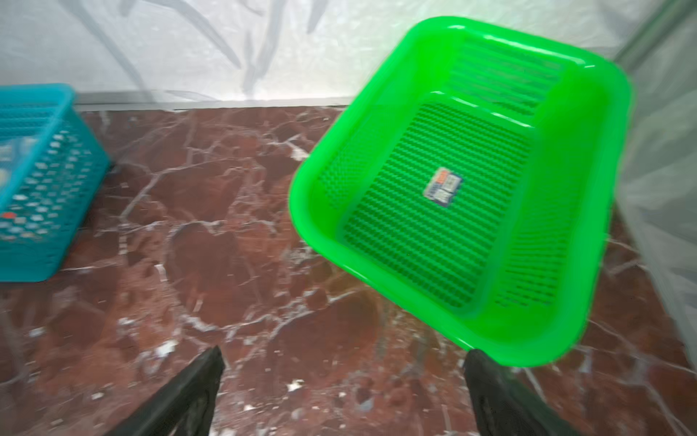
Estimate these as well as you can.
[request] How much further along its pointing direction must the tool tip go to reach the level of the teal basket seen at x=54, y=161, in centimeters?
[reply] 25.2 cm
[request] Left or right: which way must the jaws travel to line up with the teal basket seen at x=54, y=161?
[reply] Left
